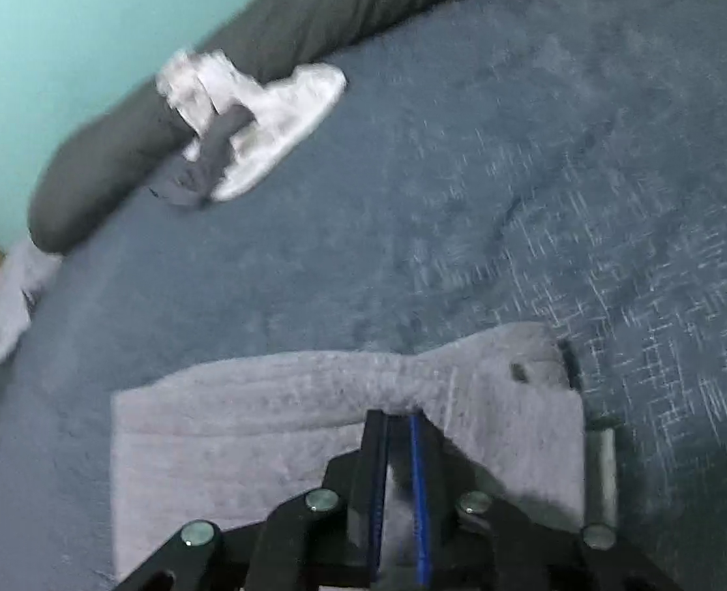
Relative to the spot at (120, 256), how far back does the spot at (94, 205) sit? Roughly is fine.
8 in
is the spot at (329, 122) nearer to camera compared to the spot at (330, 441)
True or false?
false
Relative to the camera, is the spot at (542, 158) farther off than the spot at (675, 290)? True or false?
true
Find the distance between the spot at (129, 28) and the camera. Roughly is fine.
31 in
